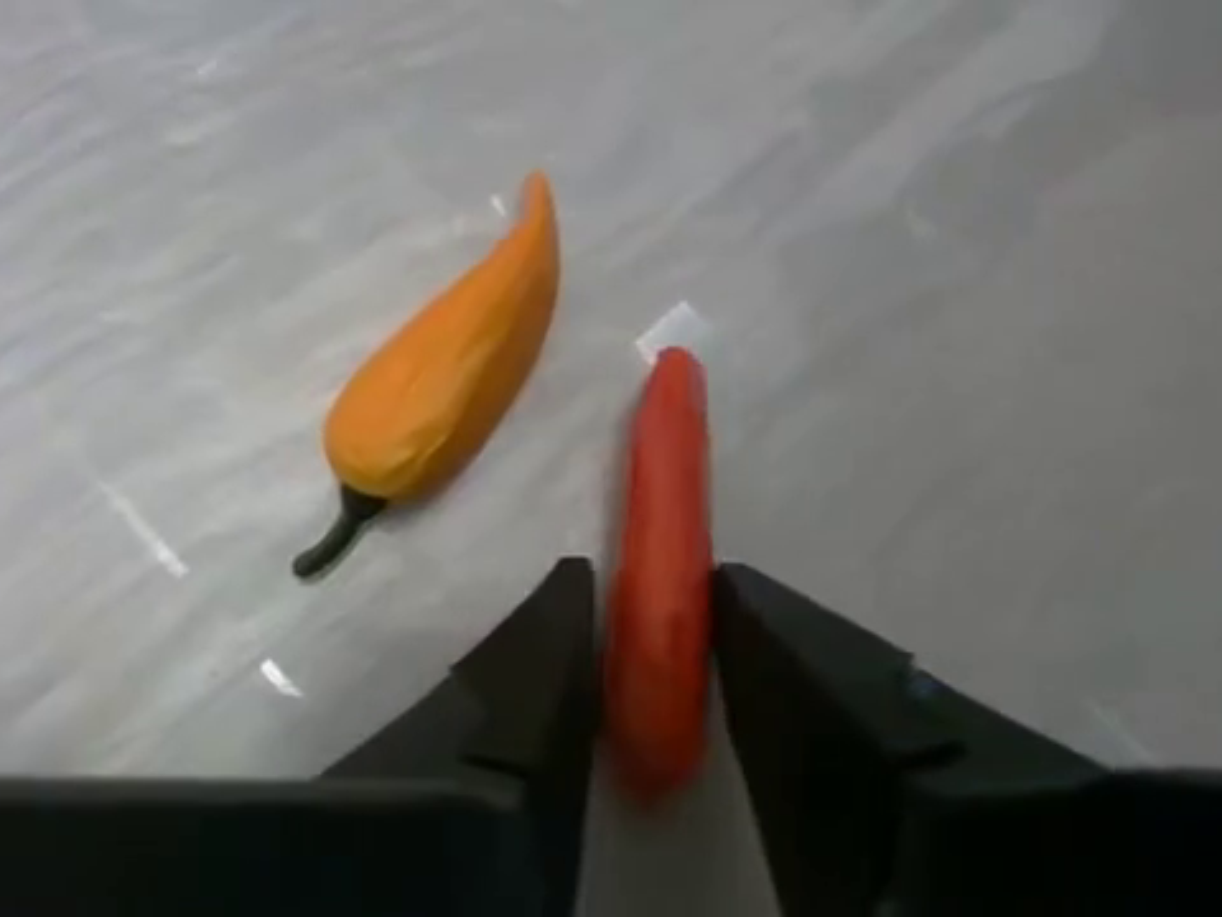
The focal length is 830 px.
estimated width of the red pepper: 1.0 cm
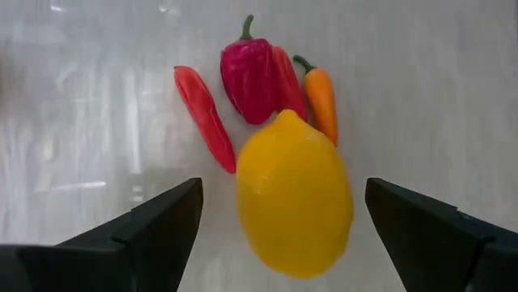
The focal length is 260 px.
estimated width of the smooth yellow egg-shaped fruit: 4.2 cm
